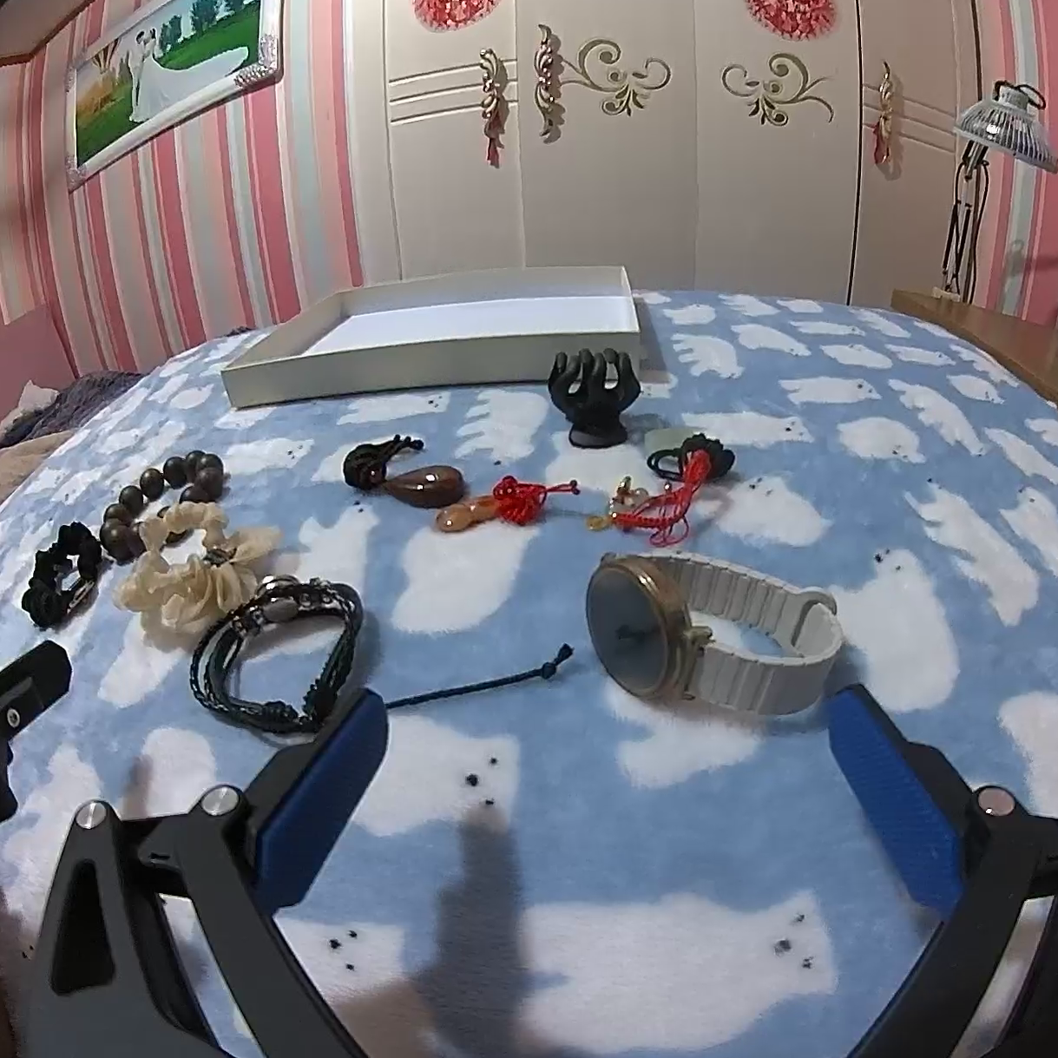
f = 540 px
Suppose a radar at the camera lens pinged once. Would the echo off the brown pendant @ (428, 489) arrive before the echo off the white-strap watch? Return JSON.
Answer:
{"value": "no"}
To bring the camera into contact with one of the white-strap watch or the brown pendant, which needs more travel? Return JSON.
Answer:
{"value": "the brown pendant"}
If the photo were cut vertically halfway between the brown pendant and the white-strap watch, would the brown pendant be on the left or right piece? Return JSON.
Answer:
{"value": "left"}
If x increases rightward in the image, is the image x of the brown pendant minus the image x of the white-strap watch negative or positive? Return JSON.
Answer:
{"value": "negative"}
